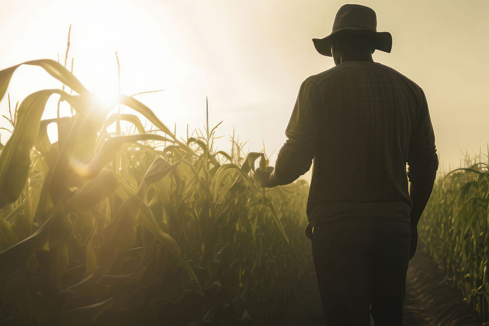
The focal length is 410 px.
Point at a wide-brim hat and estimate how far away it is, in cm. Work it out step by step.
Pixel: (355, 25)
Edge pixels: (312, 39), (389, 33)
Apparent span = √((389 − 312)² + (39 − 33)²) = 77 px
Actual span ≈ 32.4 cm
Depth = focal length × actual span / apparent span = 410 × 32.4 / 77 = 172.5 cm
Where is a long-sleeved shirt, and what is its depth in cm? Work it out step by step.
Pixel: (359, 142)
Edge pixels: (342, 216), (377, 62)
Apparent span = √((377 − 342)² + (216 − 62)²) = 158 px
Actual span ≈ 62.2 cm
Depth = focal length × actual span / apparent span = 410 × 62.2 / 158 = 161.4 cm
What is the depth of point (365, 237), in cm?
154.2
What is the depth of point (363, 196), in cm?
156.9
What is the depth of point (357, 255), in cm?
154.5
